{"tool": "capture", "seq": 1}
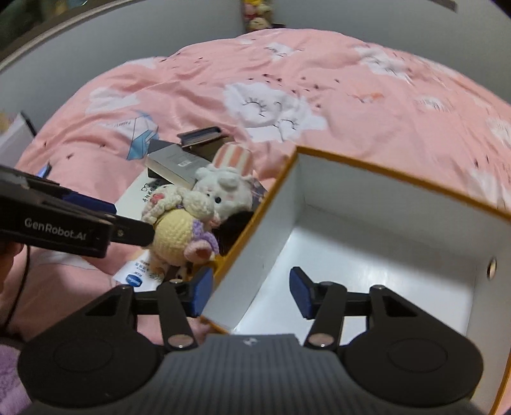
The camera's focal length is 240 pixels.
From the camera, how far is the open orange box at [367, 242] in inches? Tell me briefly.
The camera is 11.4 inches from the open orange box at [367, 242].

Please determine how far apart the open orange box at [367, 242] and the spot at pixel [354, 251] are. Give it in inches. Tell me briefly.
Around 0.9 inches, point to point.

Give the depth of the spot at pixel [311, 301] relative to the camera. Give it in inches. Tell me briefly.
About 3.8 inches from the camera.

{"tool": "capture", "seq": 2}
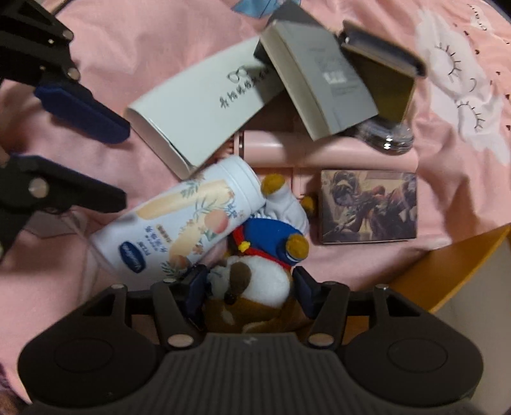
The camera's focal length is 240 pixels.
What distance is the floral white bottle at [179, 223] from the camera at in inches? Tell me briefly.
That's 5.2 inches.

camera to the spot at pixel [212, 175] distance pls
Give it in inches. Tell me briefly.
The camera is 5.7 inches from the spot at pixel [212, 175].

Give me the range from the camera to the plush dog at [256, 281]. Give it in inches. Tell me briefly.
It's about 4.4 inches away.

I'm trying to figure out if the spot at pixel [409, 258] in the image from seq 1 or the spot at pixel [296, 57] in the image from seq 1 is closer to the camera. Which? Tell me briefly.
It looks like the spot at pixel [409, 258] in the image from seq 1 is nearer.

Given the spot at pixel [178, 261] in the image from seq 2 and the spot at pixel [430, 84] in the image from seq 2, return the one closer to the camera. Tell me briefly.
Closer: the spot at pixel [178, 261] in the image from seq 2

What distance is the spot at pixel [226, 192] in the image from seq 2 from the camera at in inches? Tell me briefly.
5.6 inches from the camera.

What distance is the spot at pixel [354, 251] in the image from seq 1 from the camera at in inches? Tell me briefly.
Depth: 11.4 inches.

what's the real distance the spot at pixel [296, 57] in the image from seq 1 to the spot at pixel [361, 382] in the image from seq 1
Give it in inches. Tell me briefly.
Roughly 28.9 inches in a straight line.

